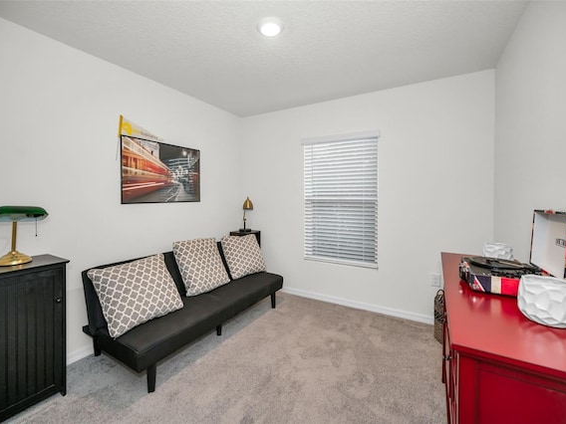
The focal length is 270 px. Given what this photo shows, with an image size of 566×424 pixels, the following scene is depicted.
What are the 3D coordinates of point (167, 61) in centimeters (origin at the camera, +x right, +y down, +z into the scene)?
(-101, -132, 230)

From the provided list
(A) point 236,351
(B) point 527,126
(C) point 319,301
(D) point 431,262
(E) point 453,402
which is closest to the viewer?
(E) point 453,402

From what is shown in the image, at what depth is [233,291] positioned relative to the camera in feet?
8.70

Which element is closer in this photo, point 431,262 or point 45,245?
point 45,245

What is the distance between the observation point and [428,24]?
6.08 feet

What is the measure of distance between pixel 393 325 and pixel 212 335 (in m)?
1.81

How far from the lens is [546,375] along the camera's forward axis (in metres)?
0.69

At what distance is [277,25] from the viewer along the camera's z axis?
1799mm

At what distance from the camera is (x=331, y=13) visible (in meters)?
1.72

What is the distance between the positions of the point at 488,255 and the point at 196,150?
2949 millimetres

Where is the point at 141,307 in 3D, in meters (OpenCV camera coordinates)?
(-1.06, 0.71, 1.95)

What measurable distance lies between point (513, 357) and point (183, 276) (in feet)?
7.98

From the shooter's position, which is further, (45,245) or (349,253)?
(349,253)

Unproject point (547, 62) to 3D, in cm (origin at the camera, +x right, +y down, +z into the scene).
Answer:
(139, -79, 145)

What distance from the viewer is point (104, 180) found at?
230 centimetres

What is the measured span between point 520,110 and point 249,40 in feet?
6.40

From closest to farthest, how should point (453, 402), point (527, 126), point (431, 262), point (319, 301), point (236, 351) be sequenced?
point (453, 402)
point (527, 126)
point (236, 351)
point (431, 262)
point (319, 301)

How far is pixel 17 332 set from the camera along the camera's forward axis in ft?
5.08

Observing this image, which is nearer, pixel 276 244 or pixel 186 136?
pixel 186 136

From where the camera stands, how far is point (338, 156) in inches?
130

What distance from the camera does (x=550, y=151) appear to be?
143cm

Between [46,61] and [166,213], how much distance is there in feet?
5.12

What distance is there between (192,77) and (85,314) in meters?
2.36
